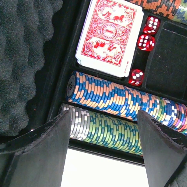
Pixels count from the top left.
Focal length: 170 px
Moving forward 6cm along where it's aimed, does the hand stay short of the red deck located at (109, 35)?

yes

